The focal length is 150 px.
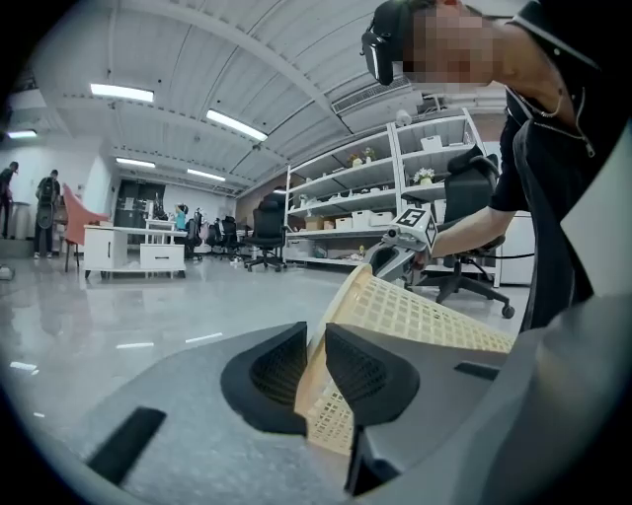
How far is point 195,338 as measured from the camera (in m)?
0.38

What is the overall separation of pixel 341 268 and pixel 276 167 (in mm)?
3897

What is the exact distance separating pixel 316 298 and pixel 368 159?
2025 millimetres

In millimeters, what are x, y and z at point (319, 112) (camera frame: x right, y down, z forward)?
(69, -2661, 2304)

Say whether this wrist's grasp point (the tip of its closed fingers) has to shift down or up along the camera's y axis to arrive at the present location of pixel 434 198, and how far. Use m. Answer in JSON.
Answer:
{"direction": "up", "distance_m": 0.678}

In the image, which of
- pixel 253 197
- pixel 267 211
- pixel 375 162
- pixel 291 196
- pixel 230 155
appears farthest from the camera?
pixel 253 197

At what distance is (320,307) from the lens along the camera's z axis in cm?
84.2

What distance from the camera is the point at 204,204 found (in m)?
4.89

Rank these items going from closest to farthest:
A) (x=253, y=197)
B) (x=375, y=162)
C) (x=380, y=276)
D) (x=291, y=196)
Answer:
1. (x=380, y=276)
2. (x=375, y=162)
3. (x=291, y=196)
4. (x=253, y=197)

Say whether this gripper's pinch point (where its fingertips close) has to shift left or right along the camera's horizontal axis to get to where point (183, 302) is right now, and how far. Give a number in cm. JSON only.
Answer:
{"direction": "left", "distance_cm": 76.5}

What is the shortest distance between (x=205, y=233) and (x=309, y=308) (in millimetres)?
3440

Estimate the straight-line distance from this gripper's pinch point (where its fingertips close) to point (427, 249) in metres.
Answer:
0.26

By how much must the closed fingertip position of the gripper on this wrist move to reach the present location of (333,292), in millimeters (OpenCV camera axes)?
(131, 295, 1050)

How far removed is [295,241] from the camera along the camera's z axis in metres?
2.56

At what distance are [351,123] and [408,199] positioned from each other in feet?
7.41

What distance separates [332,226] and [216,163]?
14.573 ft

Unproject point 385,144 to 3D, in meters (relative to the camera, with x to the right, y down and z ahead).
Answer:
(1.014, -1.527, 1.792)

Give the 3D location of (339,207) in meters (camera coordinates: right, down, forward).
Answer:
(0.370, -0.661, 2.305)

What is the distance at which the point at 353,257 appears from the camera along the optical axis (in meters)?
1.95

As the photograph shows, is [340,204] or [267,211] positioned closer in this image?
[340,204]

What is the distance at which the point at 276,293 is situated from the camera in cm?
106.1

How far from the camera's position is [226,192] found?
5380 mm

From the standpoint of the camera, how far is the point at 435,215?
1294 millimetres

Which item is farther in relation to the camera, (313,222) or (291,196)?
(291,196)

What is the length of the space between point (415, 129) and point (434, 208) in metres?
1.09

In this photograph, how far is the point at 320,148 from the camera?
10.026ft

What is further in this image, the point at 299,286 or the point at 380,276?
the point at 299,286
